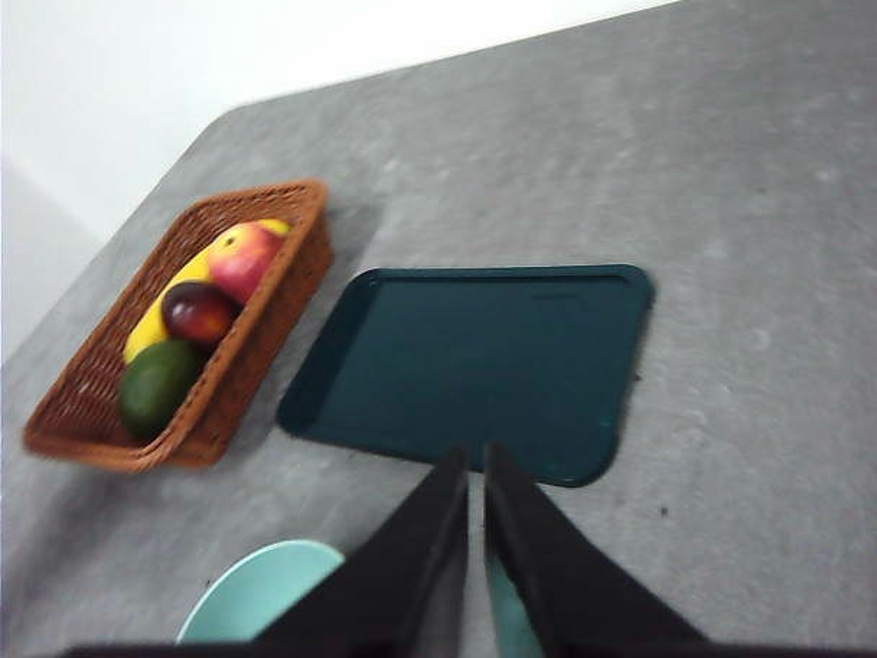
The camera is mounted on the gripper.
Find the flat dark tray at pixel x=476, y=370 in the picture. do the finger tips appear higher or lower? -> lower
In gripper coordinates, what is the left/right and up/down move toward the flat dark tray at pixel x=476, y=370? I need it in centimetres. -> 0.2 centimetres to the right, 12.9 centimetres down
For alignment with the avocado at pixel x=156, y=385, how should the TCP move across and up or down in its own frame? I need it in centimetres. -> 23.9 centimetres to the left, 16.0 centimetres down
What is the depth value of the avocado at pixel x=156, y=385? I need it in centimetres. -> 49.4 centimetres
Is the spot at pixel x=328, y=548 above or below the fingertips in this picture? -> below
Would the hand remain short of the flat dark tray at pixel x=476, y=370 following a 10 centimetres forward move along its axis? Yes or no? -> yes
